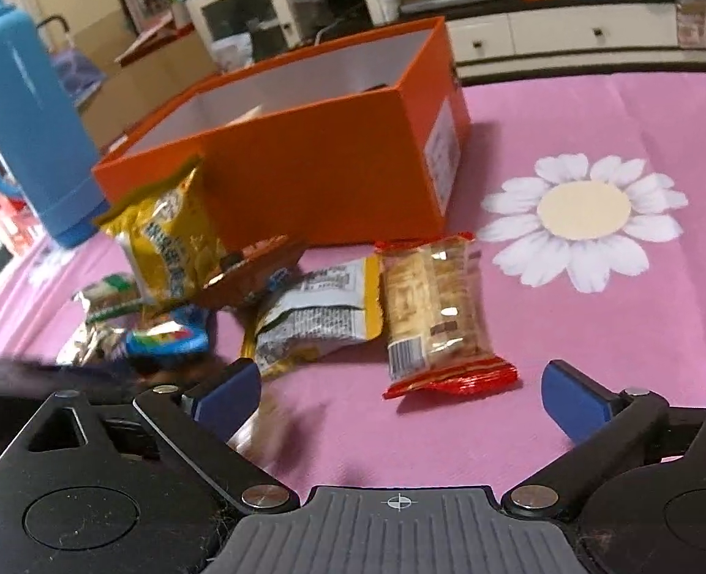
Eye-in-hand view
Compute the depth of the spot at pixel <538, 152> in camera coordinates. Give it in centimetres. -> ~32.0 centimetres.
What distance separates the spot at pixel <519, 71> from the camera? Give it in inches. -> ~54.0 inches.
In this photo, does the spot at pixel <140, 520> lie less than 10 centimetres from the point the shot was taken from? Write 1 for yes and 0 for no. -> 1
